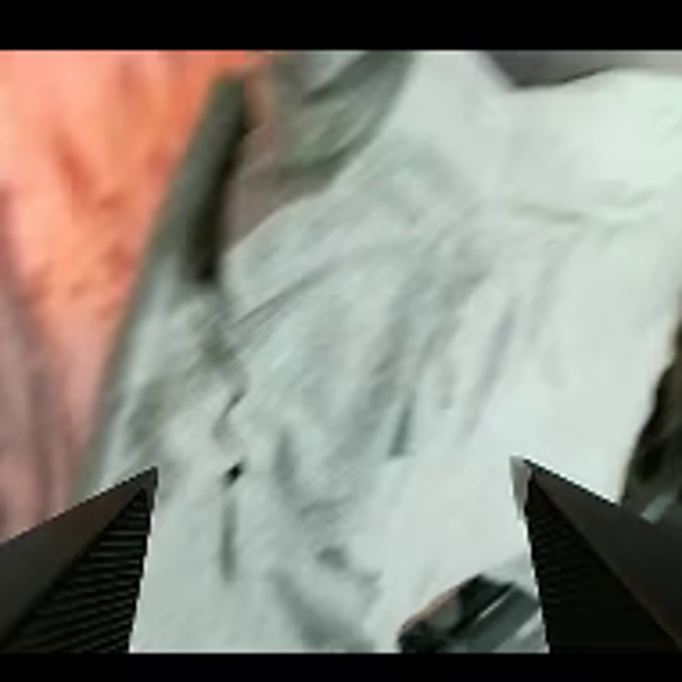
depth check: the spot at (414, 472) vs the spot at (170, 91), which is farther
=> the spot at (414, 472)
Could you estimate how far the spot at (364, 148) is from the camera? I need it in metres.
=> 0.31 m
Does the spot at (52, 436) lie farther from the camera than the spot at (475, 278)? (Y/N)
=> N
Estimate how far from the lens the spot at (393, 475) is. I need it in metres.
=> 0.40 m
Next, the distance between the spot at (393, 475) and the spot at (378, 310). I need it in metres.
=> 0.09 m
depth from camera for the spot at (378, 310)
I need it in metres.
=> 0.35 m
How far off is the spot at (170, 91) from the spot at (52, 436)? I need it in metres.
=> 0.10 m
